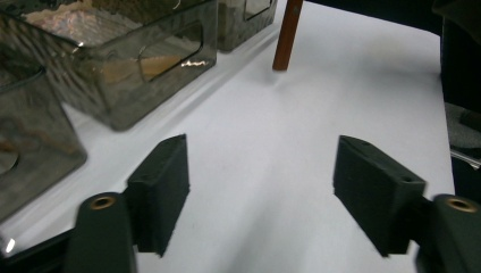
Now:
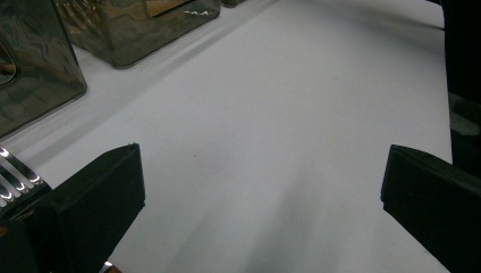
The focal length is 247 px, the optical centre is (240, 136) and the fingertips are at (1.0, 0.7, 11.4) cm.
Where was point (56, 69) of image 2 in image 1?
[57, 142]
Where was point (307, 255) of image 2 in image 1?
out of view
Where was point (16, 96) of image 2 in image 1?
[20, 173]
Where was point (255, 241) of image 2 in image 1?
out of view
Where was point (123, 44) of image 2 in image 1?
[121, 107]
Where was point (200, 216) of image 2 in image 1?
out of view
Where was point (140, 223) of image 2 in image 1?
out of view
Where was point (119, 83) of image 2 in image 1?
[119, 147]
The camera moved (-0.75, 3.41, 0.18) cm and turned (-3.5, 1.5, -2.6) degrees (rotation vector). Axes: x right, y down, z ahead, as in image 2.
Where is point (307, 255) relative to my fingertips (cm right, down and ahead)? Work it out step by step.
In image 1: out of view, so can't triangulate
Depth: about 13.1 cm
Right of the camera = (x - centre x) * depth / focal length = (307 - 240) * 13.1 / 247 = 3.6 cm
Down from the camera = (y - centre y) * depth / focal length = (255 - 136) * 13.1 / 247 = 6.3 cm
From the fingertips = (right, down, depth) - fingertips = (3.6, 6.3, 13.1) - (1.0, 0.7, 11.4) = (2.6, 5.6, 1.7) cm
Between the fingers? no
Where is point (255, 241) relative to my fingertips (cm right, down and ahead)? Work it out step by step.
In image 1: out of view, so can't triangulate
Depth: about 13.2 cm
Right of the camera = (x - centre x) * depth / focal length = (255 - 240) * 13.2 / 247 = 0.8 cm
Down from the camera = (y - centre y) * depth / focal length = (241 - 136) * 13.2 / 247 = 5.6 cm
From the fingertips = (right, down, depth) - fingertips = (0.8, 5.6, 13.2) - (1.0, 0.7, 11.4) = (-0.2, 4.9, 1.8) cm
Between the fingers? no
